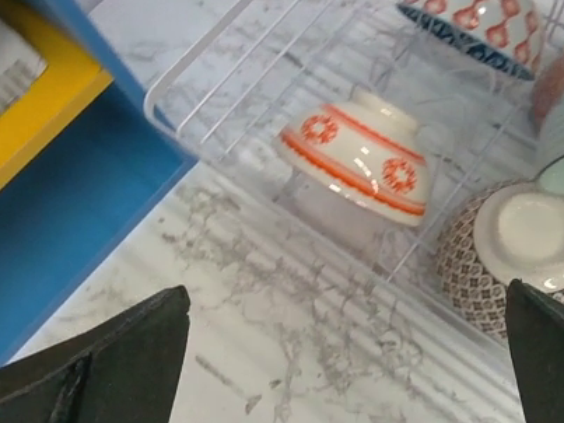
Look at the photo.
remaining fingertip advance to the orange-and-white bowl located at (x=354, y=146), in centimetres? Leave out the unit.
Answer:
16.2
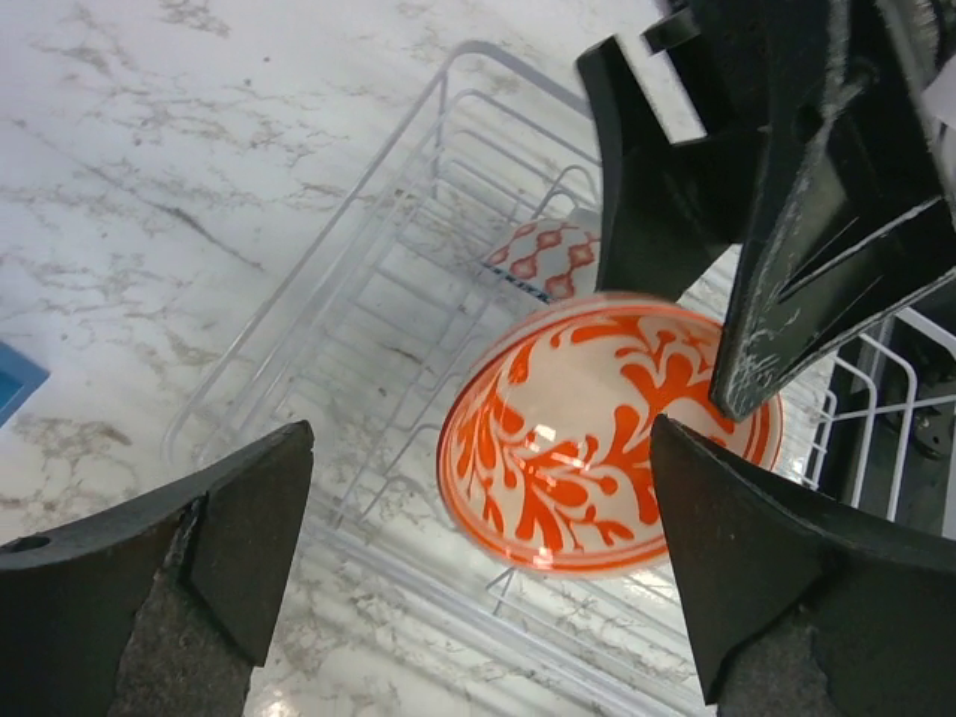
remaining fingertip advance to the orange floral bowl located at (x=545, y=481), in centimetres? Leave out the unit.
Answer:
2.0
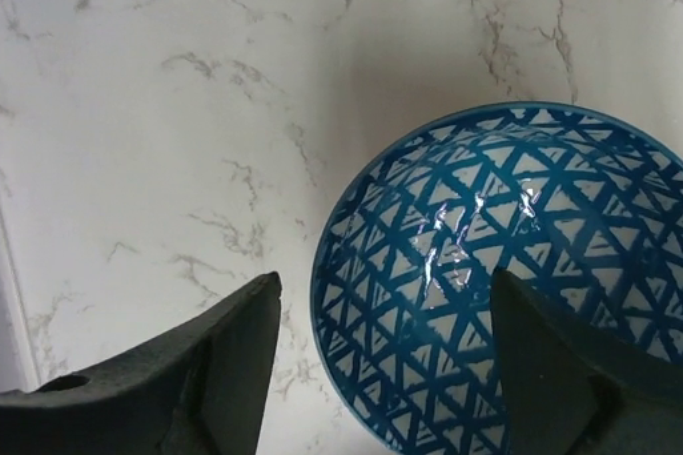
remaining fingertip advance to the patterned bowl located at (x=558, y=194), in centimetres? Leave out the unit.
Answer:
3.8
